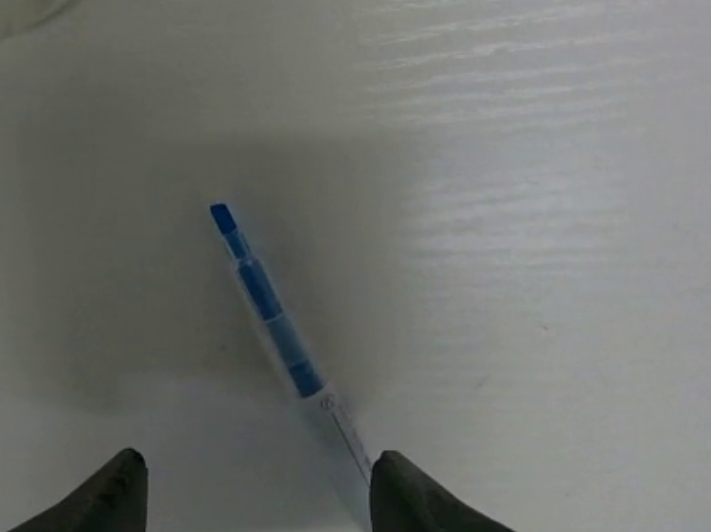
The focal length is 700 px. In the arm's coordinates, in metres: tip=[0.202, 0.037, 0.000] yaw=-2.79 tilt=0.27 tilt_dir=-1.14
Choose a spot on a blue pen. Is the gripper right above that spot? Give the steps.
Blue pen: at (351, 467)
Spot straight below the gripper: (259, 422)
Error right in the picture ≈ 0.022 m
Error up in the picture ≈ -0.015 m
Picture right, in the arm's axes = (cos(yaw), sin(yaw)) = (cos(-2.79), sin(-2.79)) = (-0.939, -0.344)
Picture up, in the arm's axes = (-sin(yaw), cos(yaw)) = (0.344, -0.939)
Move = error right × picture right + error up × picture up = 0.022 × (-0.939, -0.344) + (-0.015) × (0.344, -0.939) = (-0.026, 0.007) m
Target = tip + move = (0.202, 0.037) + (-0.026, 0.007) = (0.176, 0.044) m
Length of the move = √((-0.026)² + 0.007²) = 0.027 m
Lined up (within 0.02 m)? 0.027 ≥ 0.02, so no
